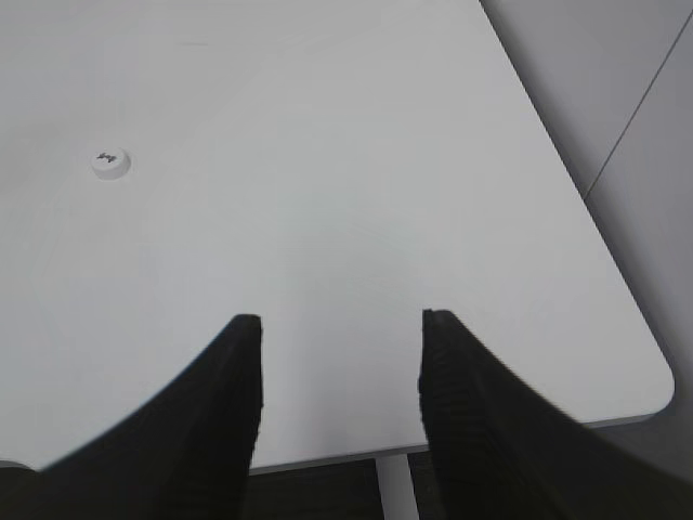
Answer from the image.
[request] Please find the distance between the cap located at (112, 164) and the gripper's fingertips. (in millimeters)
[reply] Roughly 387 mm.
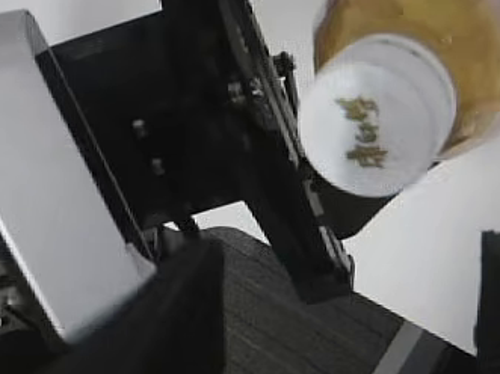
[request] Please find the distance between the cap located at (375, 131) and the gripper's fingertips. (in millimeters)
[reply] Roughly 53 mm.
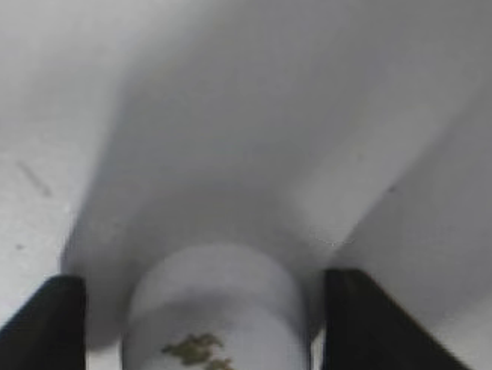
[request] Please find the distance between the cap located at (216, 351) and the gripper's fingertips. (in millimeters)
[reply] Roughly 19 mm.
